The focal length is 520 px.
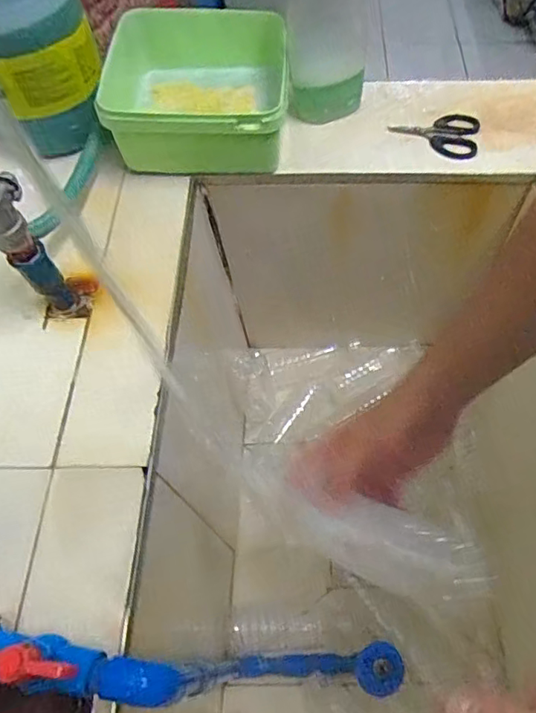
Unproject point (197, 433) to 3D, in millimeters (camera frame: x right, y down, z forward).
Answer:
(-101, 122, 808)

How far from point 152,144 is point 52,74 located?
12.0 centimetres

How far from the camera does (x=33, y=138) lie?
0.653 metres

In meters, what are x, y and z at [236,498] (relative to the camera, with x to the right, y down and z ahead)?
(-0.042, 0.221, 0.793)

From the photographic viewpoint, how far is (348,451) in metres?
0.401

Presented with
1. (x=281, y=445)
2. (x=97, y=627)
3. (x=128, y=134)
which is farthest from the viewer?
(x=281, y=445)

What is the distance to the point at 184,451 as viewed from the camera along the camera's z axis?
79.4cm

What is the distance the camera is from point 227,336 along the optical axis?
90.7 centimetres

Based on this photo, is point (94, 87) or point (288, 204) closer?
point (94, 87)

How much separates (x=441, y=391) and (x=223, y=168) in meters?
0.381

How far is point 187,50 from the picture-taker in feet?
2.399

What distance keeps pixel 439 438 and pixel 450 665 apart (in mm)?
388

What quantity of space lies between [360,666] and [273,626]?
0.148 m

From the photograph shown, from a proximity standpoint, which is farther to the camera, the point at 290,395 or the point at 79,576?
the point at 290,395

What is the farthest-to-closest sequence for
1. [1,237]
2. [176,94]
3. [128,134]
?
[176,94] > [128,134] > [1,237]

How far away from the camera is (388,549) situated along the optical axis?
1.247 ft

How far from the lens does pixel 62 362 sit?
51.8 cm

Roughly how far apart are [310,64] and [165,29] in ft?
0.602

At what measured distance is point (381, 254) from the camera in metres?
0.834

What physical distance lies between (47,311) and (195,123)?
0.241 metres

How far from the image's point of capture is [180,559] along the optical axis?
729mm

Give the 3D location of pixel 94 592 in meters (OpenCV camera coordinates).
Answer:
(-0.127, 0.180, 0.399)

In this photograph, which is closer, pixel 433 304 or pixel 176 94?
pixel 176 94
